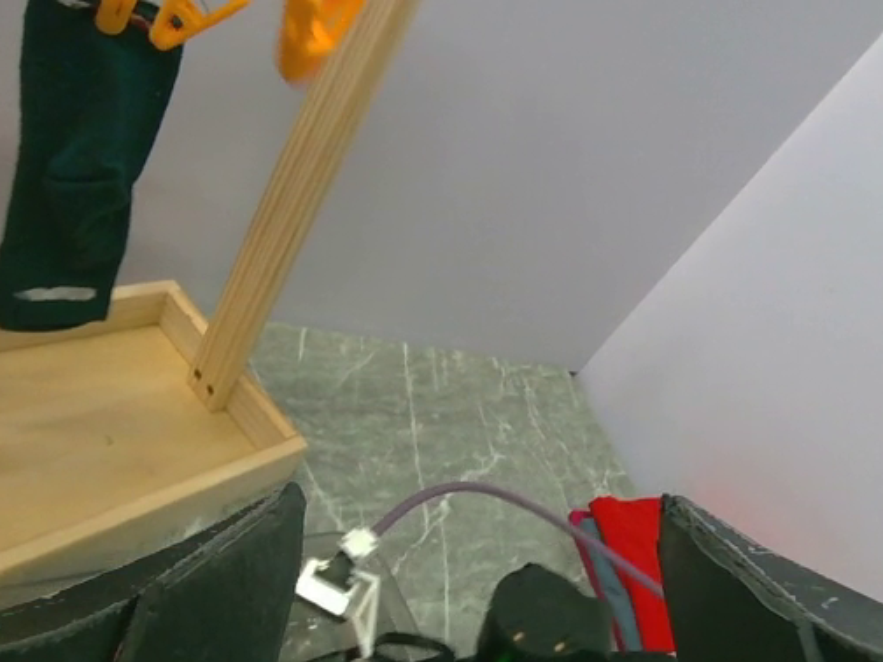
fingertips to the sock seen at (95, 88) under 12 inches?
no
